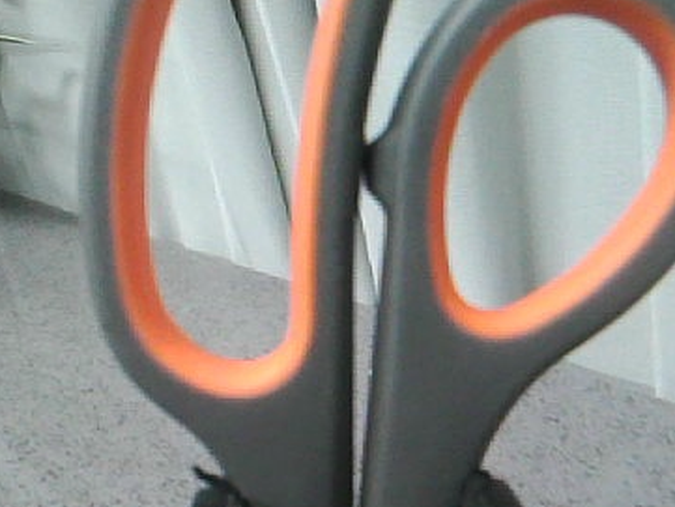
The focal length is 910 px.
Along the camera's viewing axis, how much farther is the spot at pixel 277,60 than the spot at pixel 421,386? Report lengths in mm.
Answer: 437 mm
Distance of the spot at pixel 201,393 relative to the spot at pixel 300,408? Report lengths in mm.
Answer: 13 mm
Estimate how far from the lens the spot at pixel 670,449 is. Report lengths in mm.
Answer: 432 mm
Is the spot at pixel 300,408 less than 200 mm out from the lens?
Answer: Yes
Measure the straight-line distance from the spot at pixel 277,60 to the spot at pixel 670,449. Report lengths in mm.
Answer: 311 mm
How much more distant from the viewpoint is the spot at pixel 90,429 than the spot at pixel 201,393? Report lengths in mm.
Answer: 418 mm
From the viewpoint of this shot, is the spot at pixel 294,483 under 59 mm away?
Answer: No
